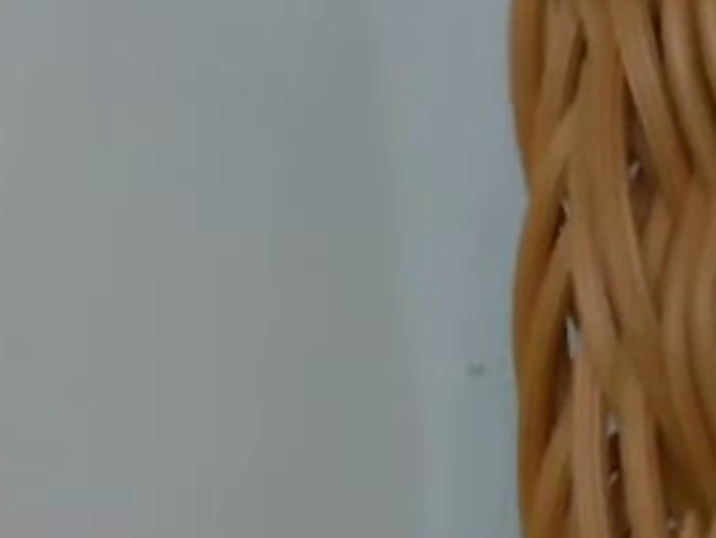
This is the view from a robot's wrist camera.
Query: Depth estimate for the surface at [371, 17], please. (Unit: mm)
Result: 361 mm.
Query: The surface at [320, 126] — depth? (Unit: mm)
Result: 347 mm.
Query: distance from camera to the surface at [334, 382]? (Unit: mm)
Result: 335 mm.
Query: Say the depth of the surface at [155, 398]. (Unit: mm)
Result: 310 mm.
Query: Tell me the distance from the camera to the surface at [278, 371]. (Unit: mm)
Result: 328 mm.
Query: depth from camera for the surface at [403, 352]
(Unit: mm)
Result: 347 mm.
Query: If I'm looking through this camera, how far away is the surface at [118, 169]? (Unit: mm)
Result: 316 mm.
